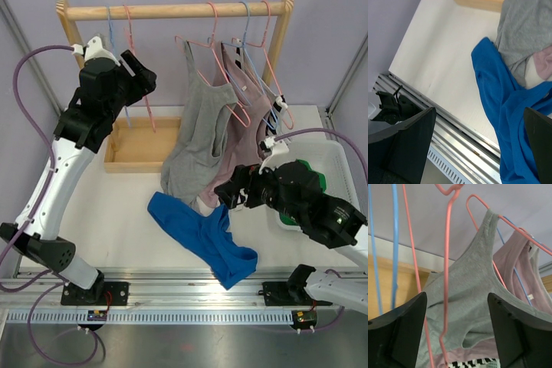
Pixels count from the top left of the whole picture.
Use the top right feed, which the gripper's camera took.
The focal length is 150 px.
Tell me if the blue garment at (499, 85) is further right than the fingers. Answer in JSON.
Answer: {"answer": true}
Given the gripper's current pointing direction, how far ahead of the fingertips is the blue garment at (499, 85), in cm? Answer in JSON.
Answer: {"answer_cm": 17.2}
